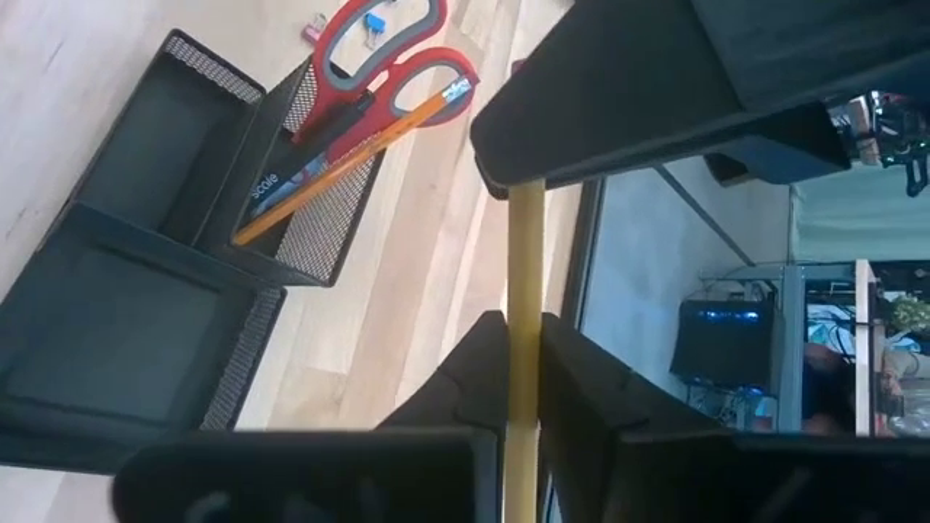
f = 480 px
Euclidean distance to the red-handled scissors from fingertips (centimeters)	17.1
